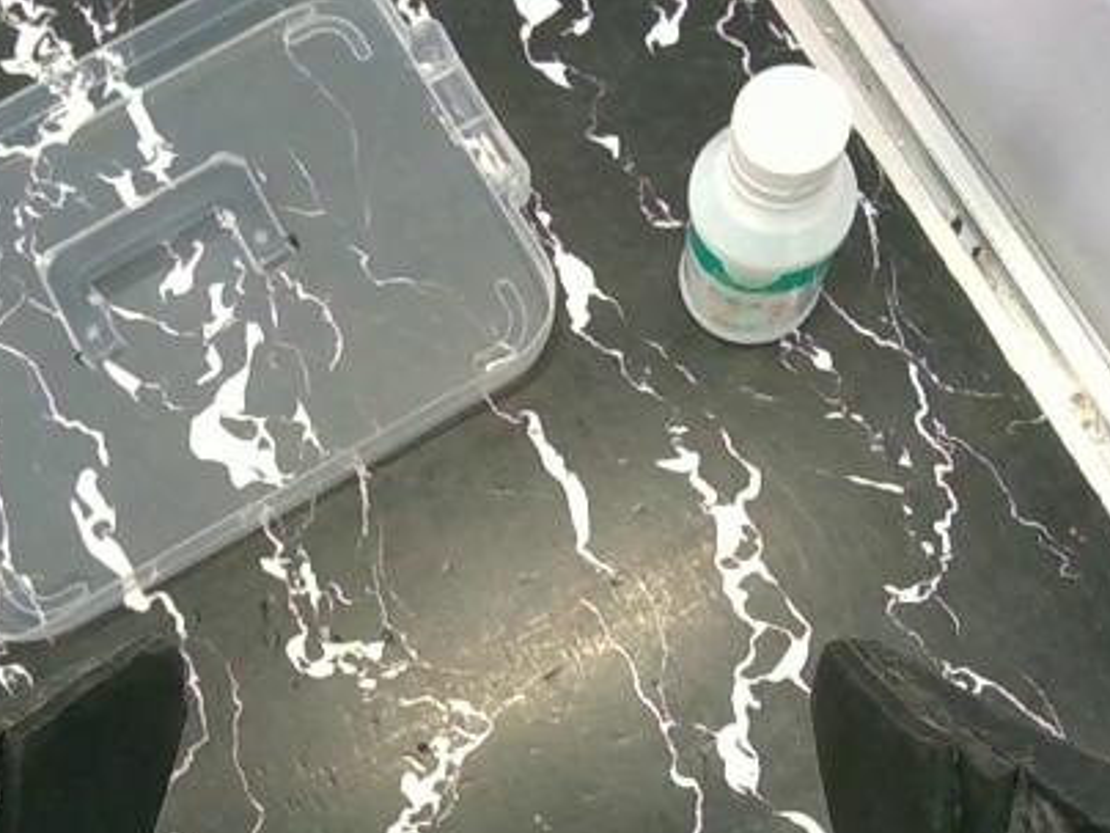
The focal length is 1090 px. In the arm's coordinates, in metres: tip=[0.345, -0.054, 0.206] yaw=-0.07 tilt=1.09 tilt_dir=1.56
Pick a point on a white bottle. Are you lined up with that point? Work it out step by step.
White bottle: at (776, 182)
Where the gripper would land if lowered vertically: (580, 715)
Gap right in the image ≈ 0.055 m
Gap up in the image ≈ 0.124 m
Image right, in the arm's axes = (cos(yaw), sin(yaw)) = (cos(-0.07), sin(-0.07)) = (0.998, -0.070)
Image up, in the arm's axes = (-sin(yaw), cos(yaw)) = (0.070, 0.998)
Move = gap right · image right + gap up · image up = 0.055 · (0.998, -0.070) + 0.124 · (0.070, 0.998) = (0.064, 0.120) m
Goal = tip + move = (0.345, -0.054) + (0.064, 0.120) = (0.409, 0.066) m
Distance to move = √(0.064² + 0.120²) = 0.136 m
Lined up (within 0.02 m)? 0.136 ≥ 0.02, so no
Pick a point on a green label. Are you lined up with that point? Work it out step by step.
Green label: at (811, 276)
Where the gripper would land if lowered vertically: (580, 715)
Gap right in the image ≈ 0.071 m
Gap up in the image ≈ 0.121 m
Image right, in the arm's axes = (cos(yaw), sin(yaw)) = (cos(-0.07), sin(-0.07)) = (0.998, -0.070)
Image up, in the arm's axes = (-sin(yaw), cos(yaw)) = (0.070, 0.998)
Move = gap right · image right + gap up · image up = 0.071 · (0.998, -0.070) + 0.121 · (0.070, 0.998) = (0.079, 0.116) m
Goal = tip + move = (0.345, -0.054) + (0.079, 0.116) = (0.424, 0.062) m
Distance to move = √(0.079² + 0.116²) = 0.140 m
Lined up (within 0.02 m)? 0.140 ≥ 0.02, so no
